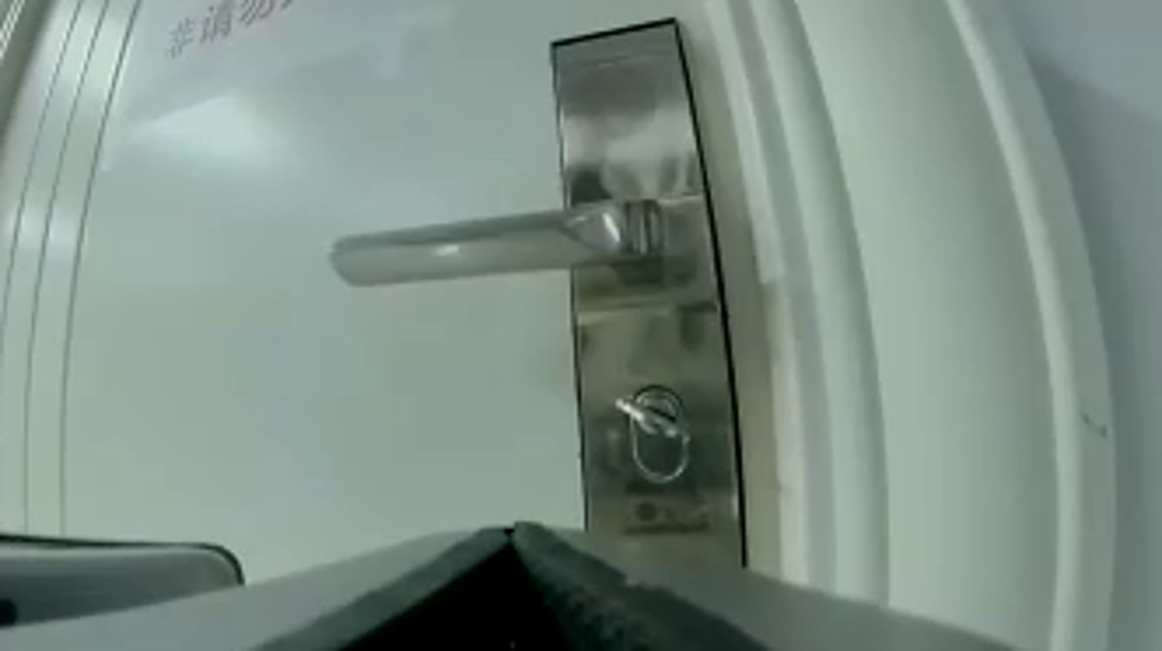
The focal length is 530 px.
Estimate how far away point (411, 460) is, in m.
0.261
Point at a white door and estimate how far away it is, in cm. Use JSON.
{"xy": [271, 407], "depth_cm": 29.7}
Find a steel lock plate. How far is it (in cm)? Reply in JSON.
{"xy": [621, 106], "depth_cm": 25.7}
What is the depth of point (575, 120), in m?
0.265
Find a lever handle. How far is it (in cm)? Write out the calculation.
Position in the image: (481, 243)
Edges: (330, 259), (665, 227)
Size in the image = √((665 − 330)² + (259 − 227)²) = 337 px
Real size ≈ 13.3 cm
Distance from the camera = focal length × real size ÷ size in the image = 530 × 13.3 ÷ 337 = 20.9 cm
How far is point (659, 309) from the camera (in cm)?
22.5
